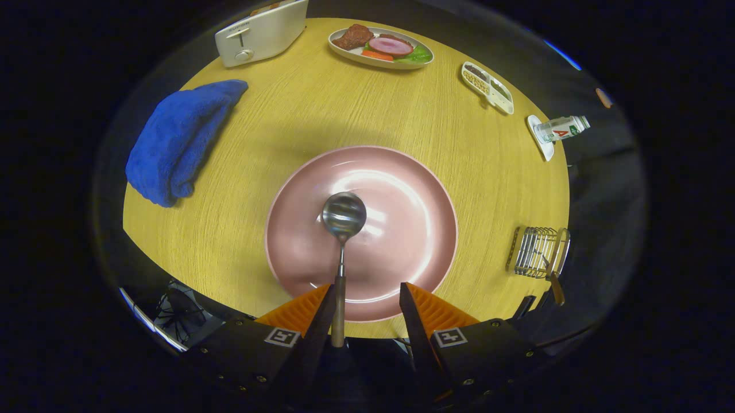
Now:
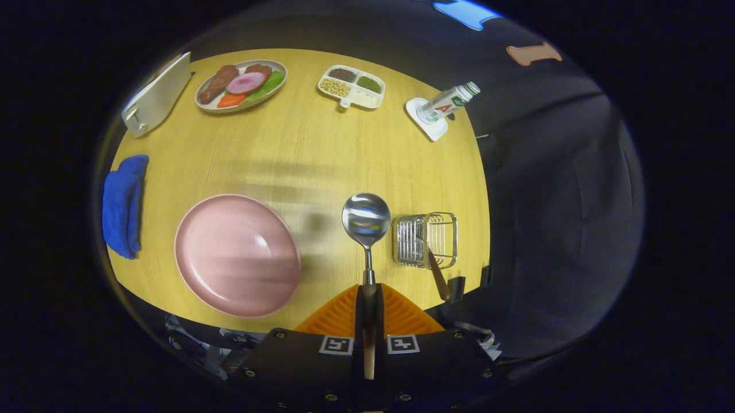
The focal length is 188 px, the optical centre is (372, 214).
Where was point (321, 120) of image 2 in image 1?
[470, 109]
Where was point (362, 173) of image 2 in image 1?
[502, 174]
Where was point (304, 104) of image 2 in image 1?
[451, 87]
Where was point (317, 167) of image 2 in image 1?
[471, 154]
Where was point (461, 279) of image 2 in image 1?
[532, 298]
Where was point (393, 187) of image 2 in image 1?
[520, 196]
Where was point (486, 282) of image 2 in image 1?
[542, 308]
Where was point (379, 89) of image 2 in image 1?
[507, 97]
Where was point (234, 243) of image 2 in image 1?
[370, 213]
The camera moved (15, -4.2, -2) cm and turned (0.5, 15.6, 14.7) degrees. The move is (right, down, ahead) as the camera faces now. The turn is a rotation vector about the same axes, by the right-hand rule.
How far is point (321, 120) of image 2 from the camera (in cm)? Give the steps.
Match in image 1: (470, 109)
Lens distortion: too large to triangulate
Depth ~ 33.0 cm
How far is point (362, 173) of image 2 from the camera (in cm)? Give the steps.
Match in image 1: (502, 174)
Lens distortion: too large to triangulate
Depth ~ 35.3 cm
